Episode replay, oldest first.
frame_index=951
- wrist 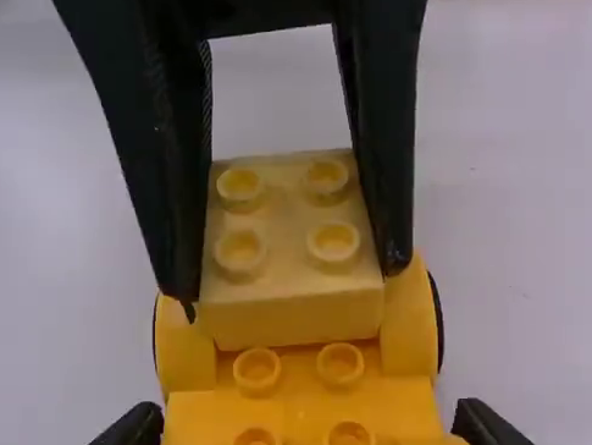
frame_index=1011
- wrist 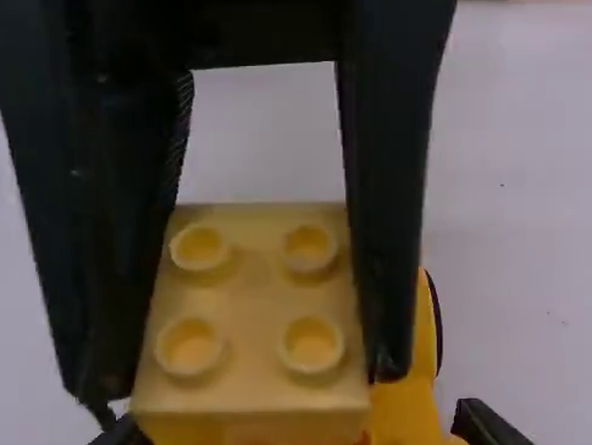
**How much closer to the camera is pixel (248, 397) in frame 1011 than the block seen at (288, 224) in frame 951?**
3.0 cm

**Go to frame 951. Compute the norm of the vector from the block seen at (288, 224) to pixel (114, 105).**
3.9 cm

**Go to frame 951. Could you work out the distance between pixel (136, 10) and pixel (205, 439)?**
7.0 cm

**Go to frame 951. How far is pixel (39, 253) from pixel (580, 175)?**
18.9 cm

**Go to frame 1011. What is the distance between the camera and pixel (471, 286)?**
13.9 cm

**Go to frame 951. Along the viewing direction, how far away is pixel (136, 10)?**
6.8 cm

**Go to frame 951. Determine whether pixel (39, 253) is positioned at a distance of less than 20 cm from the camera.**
Yes

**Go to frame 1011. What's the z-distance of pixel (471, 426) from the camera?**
8.1 cm

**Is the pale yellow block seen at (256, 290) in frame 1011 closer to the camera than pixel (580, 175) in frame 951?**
Yes

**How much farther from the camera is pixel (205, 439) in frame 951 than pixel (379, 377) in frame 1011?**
2.3 cm

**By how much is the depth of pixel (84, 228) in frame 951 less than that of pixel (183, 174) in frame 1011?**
2.9 cm

